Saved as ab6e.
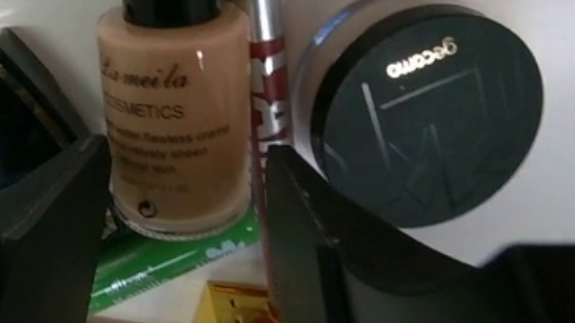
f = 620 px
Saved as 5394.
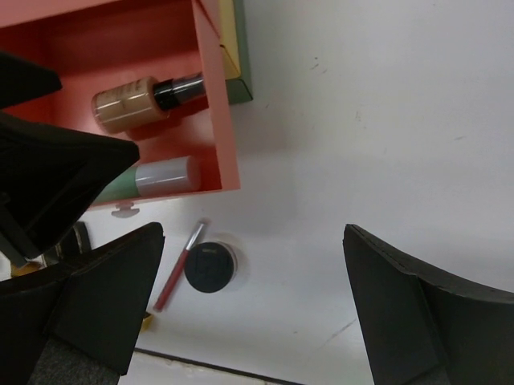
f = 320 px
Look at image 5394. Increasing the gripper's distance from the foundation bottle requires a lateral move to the right.
